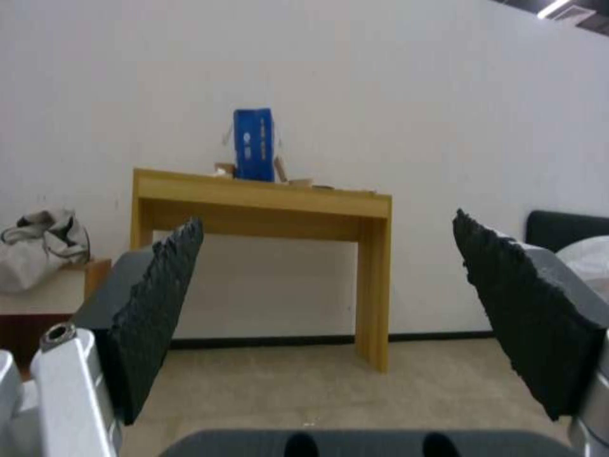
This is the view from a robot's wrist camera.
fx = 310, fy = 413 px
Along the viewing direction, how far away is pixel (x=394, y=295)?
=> 226.6 centimetres
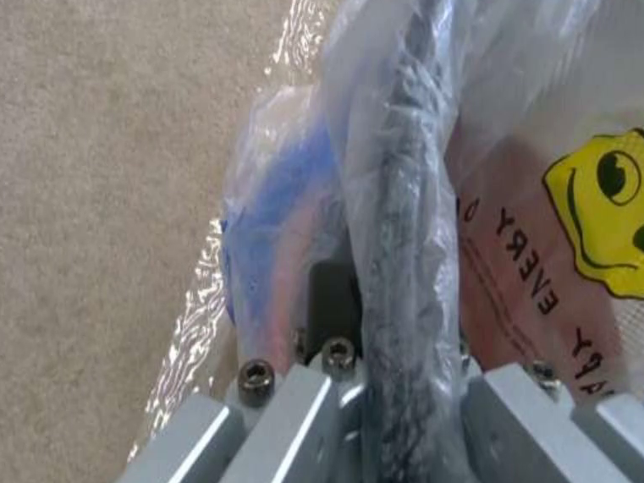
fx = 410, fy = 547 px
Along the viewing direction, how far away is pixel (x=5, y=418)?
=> 30.8 centimetres
